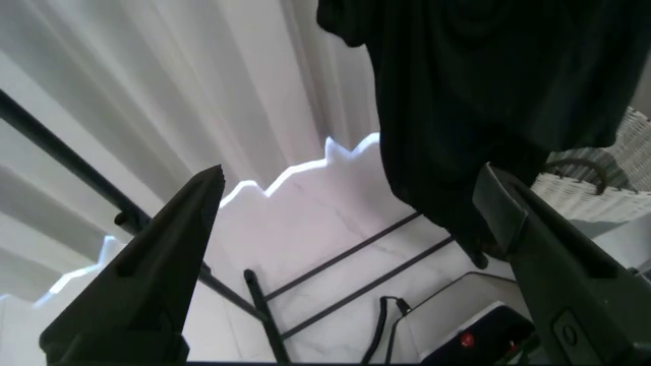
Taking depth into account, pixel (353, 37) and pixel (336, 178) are 31.4 in apart.
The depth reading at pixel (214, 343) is 40.9 in.
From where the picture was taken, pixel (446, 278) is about 41.7 in away.
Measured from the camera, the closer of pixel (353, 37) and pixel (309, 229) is pixel (353, 37).
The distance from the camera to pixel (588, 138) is 15.3 in.
